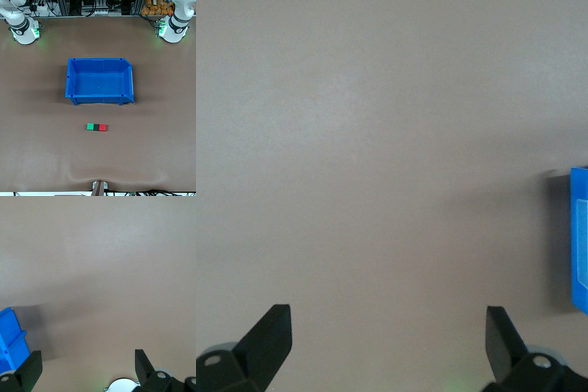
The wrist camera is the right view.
distance from the pale label strip at [583, 244] to the surface at [452, 202] is roughly 22.5 cm
distance from the surface at [449, 200] to the surface at [269, 229] is roughly 32.6 cm
distance from the surface at [233, 105] to the surface at [217, 215] is roughly 19.5 cm
distance from the surface at [379, 147] to the surface at [550, 87] is roughly 29.6 cm
